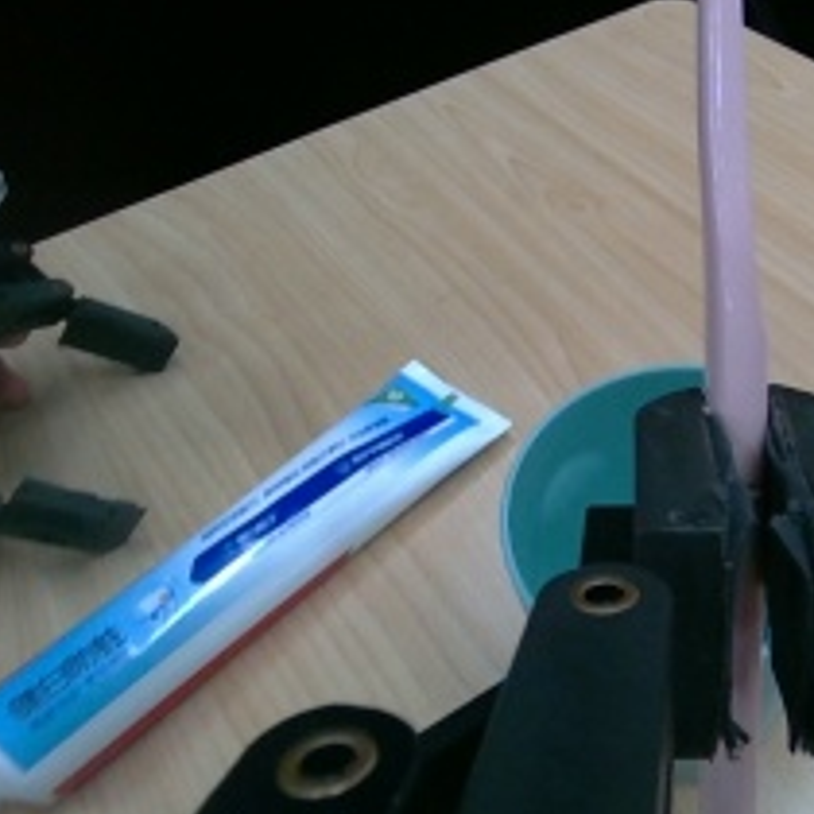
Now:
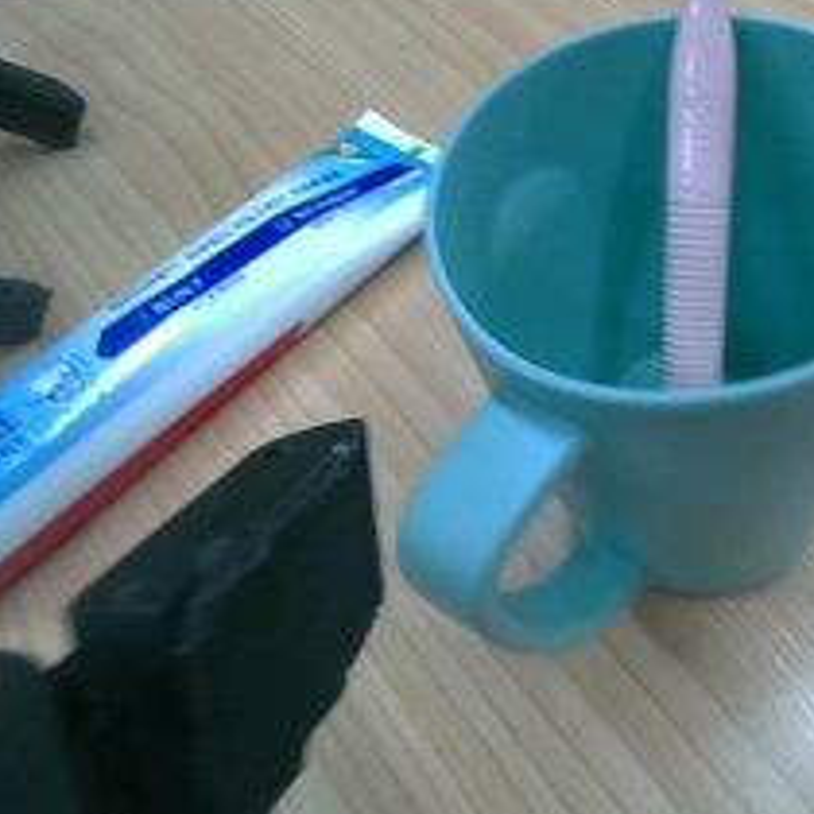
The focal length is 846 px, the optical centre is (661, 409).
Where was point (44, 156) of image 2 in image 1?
[137, 378]
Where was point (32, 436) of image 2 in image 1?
[134, 648]
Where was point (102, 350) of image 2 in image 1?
[194, 576]
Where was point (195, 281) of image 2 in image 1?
[270, 516]
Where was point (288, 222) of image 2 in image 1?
[347, 466]
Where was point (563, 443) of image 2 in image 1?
hidden
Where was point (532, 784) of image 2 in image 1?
out of view
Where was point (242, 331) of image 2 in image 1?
[304, 559]
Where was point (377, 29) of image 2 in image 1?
[422, 280]
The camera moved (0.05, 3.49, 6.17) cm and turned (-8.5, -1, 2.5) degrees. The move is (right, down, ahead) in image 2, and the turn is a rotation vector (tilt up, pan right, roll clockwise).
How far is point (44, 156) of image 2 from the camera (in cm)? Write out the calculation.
In image 1: (137, 378)
Lens distortion: small
Corrected for the turn = (137, 378) rotated by (8.5, 1, -2.5) degrees = (146, 275)
Disparity in y = 275 - 156 = 119 px
Pixels from centre = 275 - 409 = -134 px
Depth = (focal length · move down - pixels from centre · move ahead) / disparity = (846 · 3.49 - (-134) · 6.17) / 119 = (2952.54 - (-826.78)) / 119 = 3779.32 / 119 = 31.8 cm
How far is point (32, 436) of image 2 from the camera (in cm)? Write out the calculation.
In image 1: (134, 648)
Lens distortion: small
Corrected for the turn = (134, 648) rotated by (8.5, 1, -2.5) degrees = (178, 537)
Disparity in x = 178 - 32 = 146 px
Pixels from centre = 178 - 661 = -483 px
Depth = (focal length · move right - pixels from centre · move ahead) / disparity = (846 · 0.05 - (-483) · 6.17) / 146 = (42.3 - (-2980.11)) / 146 = 3022.41 / 146 = 20.7 cm
